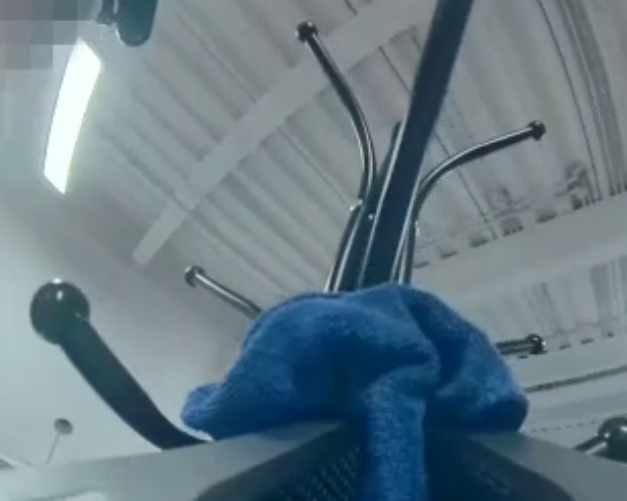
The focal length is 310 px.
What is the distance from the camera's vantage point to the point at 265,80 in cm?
168.1

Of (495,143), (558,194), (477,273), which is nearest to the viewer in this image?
(495,143)

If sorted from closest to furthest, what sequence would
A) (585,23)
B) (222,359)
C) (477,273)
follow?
(585,23), (477,273), (222,359)

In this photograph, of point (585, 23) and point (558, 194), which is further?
point (558, 194)

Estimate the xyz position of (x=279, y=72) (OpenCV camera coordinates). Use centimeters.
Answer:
(-22.0, -98.0, 162.1)

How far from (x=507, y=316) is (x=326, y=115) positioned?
232.4 cm

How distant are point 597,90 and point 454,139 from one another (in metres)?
0.83

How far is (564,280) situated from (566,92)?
1.51 m

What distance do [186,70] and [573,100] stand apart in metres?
2.21

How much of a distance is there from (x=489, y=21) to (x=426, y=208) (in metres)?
1.18

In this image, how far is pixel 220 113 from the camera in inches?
75.52

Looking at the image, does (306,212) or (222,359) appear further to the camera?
(222,359)

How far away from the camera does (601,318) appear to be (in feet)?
6.65

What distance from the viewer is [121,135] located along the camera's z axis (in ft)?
7.52

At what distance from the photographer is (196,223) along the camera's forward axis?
2.80 m

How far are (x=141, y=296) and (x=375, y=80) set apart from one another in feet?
9.25

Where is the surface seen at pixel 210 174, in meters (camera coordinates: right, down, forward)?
(-0.664, -0.482, 1.984)

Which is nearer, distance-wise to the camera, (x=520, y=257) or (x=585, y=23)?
(x=585, y=23)

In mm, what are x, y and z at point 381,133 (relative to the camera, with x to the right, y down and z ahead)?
(371, -681, 1689)

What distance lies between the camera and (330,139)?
6.016 feet

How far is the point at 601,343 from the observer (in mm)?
2247

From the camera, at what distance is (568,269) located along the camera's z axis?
1.47 meters

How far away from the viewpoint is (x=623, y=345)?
6.802ft
